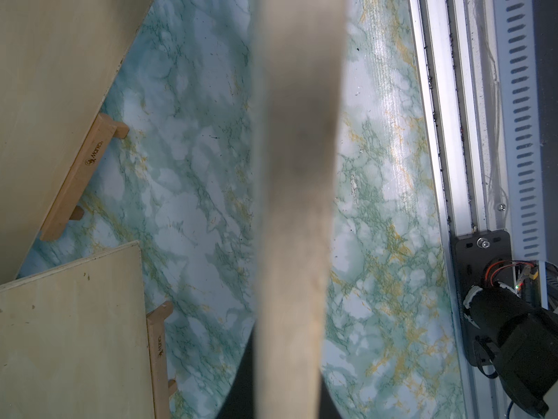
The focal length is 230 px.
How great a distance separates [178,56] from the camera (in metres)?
0.302

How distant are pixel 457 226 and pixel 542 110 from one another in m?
0.161

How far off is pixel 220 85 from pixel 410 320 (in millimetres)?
430

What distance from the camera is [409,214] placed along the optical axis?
33.4 centimetres

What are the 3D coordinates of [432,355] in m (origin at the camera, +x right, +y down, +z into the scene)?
(0.243, 0.216, 0.388)

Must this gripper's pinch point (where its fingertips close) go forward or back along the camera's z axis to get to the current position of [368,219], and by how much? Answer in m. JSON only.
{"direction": "forward", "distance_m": 0.242}

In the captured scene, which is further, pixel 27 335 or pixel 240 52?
pixel 240 52

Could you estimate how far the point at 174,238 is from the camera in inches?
14.61

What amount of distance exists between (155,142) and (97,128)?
0.069 meters

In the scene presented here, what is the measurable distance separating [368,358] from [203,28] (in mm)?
519

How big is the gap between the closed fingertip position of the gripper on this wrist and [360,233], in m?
0.276

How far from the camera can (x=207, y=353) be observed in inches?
16.68

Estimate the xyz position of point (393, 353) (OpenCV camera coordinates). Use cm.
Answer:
(18.4, 21.6, 39.2)

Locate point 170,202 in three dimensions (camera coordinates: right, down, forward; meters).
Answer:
(-0.167, -0.011, 0.356)

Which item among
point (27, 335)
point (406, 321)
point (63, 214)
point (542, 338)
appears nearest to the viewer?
point (27, 335)

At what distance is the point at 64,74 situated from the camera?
22.0 cm

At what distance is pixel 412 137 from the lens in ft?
1.008

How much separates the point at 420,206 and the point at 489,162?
0.317 feet

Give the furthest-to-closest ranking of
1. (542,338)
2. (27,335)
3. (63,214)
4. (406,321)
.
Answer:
(406,321), (63,214), (542,338), (27,335)

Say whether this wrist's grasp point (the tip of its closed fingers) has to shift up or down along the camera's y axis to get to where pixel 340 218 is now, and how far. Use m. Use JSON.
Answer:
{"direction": "up", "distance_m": 0.035}

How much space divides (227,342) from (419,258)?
33.4cm

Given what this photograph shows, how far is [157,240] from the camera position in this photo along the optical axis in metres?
0.375

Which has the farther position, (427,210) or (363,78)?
(427,210)

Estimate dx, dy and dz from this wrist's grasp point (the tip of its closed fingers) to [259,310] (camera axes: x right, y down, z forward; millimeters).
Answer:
(-2, -26, -49)

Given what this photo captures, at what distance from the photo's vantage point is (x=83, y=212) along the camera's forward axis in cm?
36.8

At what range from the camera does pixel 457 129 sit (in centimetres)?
30.0

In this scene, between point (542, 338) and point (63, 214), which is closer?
point (542, 338)
